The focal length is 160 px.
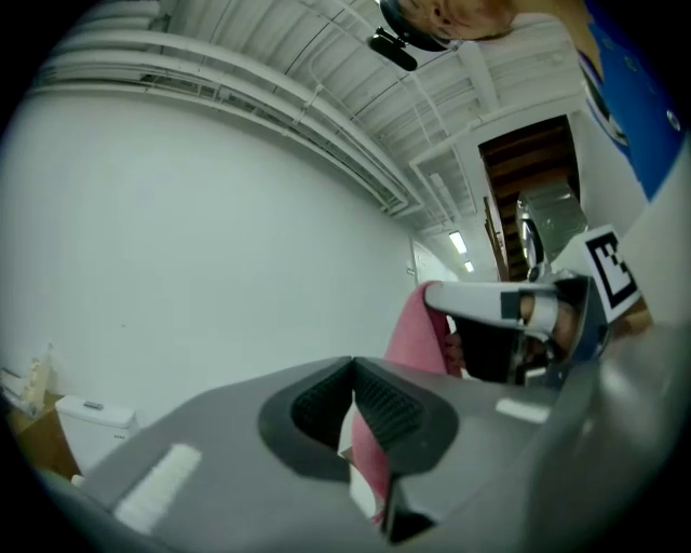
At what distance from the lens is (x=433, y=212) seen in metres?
2.52

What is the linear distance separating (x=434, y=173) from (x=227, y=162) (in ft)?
6.72

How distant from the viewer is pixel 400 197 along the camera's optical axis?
1.91 metres

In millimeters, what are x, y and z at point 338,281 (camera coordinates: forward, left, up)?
(1332, 97, -37)

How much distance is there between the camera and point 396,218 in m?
2.38

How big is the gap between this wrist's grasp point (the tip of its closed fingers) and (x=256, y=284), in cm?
94.0

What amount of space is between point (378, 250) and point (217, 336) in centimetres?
168.6

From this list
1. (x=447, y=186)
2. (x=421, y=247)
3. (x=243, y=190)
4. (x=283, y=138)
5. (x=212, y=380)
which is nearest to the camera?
(x=212, y=380)

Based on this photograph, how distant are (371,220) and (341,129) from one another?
1.04m

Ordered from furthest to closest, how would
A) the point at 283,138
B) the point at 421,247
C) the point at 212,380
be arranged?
1. the point at 421,247
2. the point at 283,138
3. the point at 212,380

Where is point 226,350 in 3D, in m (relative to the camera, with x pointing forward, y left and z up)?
(0.674, 0.635, -0.378)

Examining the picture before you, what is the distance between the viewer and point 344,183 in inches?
66.51

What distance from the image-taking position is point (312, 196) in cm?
131.7

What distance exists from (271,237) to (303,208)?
1.294 feet

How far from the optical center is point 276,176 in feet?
3.57

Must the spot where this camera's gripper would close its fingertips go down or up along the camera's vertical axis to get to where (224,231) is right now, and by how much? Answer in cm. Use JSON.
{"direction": "up", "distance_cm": 31.3}

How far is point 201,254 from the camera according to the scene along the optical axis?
0.68 meters

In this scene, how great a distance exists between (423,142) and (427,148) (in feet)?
0.30

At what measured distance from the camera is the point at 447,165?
1.73 meters

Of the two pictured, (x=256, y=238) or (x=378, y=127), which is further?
(x=378, y=127)

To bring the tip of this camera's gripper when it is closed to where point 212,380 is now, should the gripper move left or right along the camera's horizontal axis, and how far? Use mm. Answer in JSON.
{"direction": "left", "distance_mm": 691}

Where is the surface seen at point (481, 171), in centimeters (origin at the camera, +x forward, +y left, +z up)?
(156.0, -170.5, 138.3)

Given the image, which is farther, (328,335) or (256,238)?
(328,335)

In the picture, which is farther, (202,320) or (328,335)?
(328,335)

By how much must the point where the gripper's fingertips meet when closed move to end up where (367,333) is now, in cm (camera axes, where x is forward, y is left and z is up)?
(134.3, -15.2, -46.8)

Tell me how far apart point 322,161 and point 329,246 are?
0.99 metres

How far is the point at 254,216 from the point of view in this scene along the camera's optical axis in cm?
92.6
